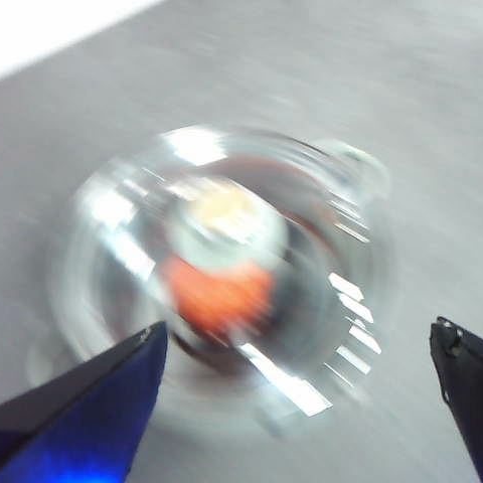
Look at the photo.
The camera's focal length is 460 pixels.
Compared with the jaws, is the lid at <123, 211> on the left or the right?
A: left
B: right
Answer: A
what is distance of the lid at <123, 211> to the camera
A: 618 mm
B: 374 mm
C: 1021 mm
D: 1688 mm
Answer: B
